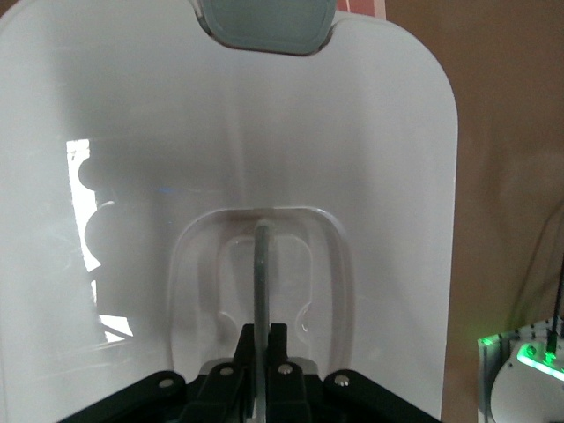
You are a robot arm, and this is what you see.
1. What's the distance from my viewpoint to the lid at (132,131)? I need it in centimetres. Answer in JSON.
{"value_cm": 18.6}
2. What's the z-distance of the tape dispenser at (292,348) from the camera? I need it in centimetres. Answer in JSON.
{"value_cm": null}
